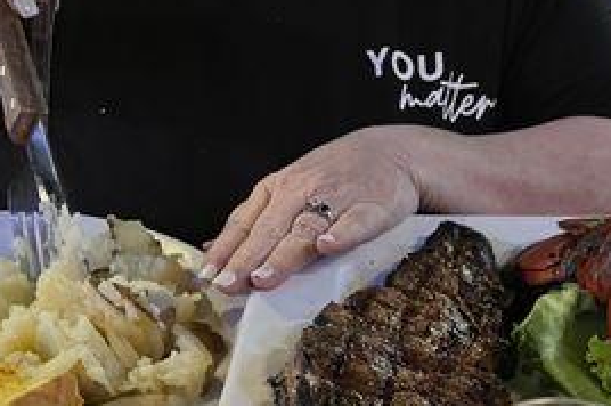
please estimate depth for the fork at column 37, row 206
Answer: Depth: 73.6 cm.
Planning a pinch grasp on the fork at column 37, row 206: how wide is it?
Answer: Around 2.8 cm, I'd say.
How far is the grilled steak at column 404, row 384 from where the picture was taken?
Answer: Looks like 64.4 cm.
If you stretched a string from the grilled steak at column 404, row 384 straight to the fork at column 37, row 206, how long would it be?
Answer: Approximately 20.5 cm.
